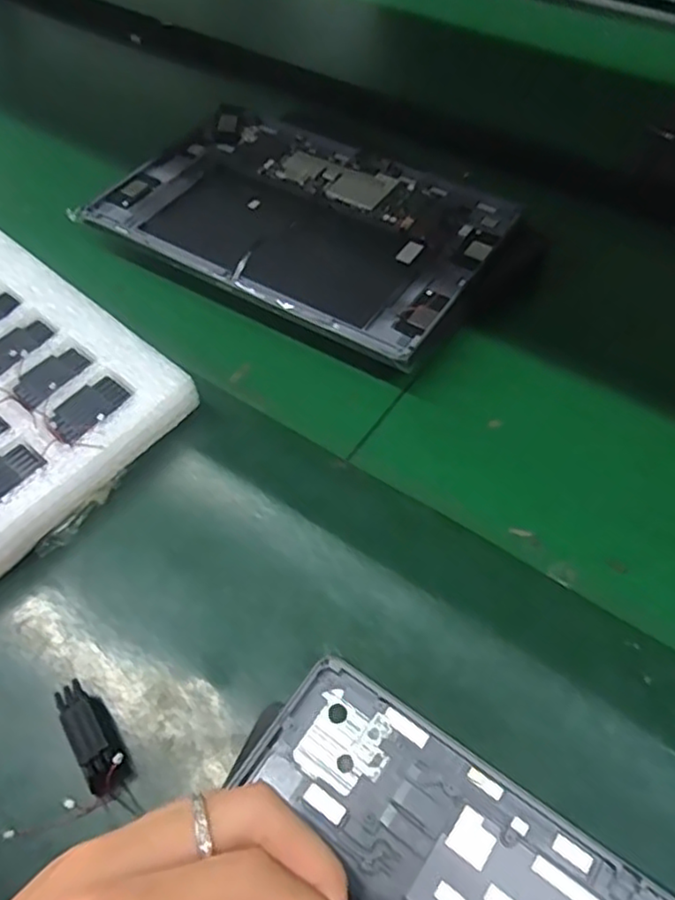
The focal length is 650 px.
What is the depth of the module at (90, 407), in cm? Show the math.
Edge pixels: (54, 435), (119, 383)
Actual span ≈ 4.2 cm
Apparent span = √((119 − 54)² + (435 − 383)²) = 83 px
Distance = focal length × actual span ÷ apparent span = 650 × 4.2 ÷ 83 = 32.9 cm
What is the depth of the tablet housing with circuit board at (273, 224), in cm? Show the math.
Edge pixels: (147, 161), (467, 307)
Actual span ≈ 23.6 cm
Apparent span = √((467 − 147)² + (307 − 161)²) = 352 px
Distance = focal length × actual span ÷ apparent span = 650 × 23.6 ÷ 352 = 43.6 cm
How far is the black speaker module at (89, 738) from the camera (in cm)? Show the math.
Edge pixels: (72, 679), (119, 788)
Actual span ≈ 4.8 cm
Apparent span = √((119 − 72)² + (788 − 679)²) = 119 px
Distance = focal length × actual span ÷ apparent span = 650 × 4.8 ÷ 119 = 26.2 cm
